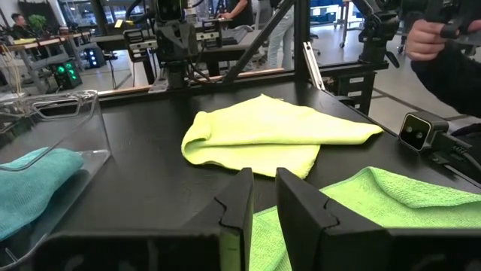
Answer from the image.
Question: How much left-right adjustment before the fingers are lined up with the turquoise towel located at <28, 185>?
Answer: left 10.5 inches

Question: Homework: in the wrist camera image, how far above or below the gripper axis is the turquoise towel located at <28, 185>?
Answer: down 3.8 inches

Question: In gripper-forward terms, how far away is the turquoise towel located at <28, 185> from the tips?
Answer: 6.0 inches

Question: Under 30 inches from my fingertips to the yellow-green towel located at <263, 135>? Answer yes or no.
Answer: yes

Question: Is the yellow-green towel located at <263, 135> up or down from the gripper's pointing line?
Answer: down

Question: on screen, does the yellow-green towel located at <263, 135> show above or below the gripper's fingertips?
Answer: above

